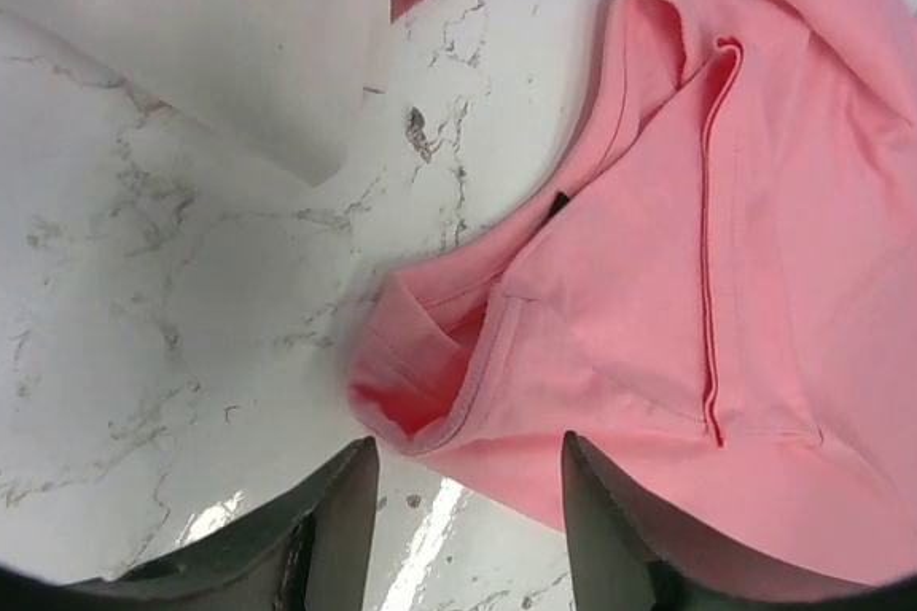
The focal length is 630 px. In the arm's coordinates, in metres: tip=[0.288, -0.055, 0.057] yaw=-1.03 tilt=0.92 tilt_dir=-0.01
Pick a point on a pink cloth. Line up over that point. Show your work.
Pink cloth: pixel (742, 309)
Where the gripper would land: (396, 428)
Gap right in the image ~ 0.179 m
Gap up in the image ~ 0.031 m
Image right, in the arm's axes = (cos(yaw), sin(yaw)) = (cos(-1.03), sin(-1.03)) = (0.515, -0.857)
Image up, in the arm's axes = (-sin(yaw), cos(yaw)) = (0.857, 0.515)
Move = gap right * image right + gap up * image up = 0.179 * (0.515, -0.857) + 0.031 * (0.857, 0.515) = (0.119, -0.137) m
Target = tip + move = (0.288, -0.055) + (0.119, -0.137) = (0.407, -0.192) m
Length of the move = sqrt(0.119**2 + (-0.137)**2) = 0.181 m
Lined up to begin with (within 0.02 m)? 0.181 >= 0.02, so no
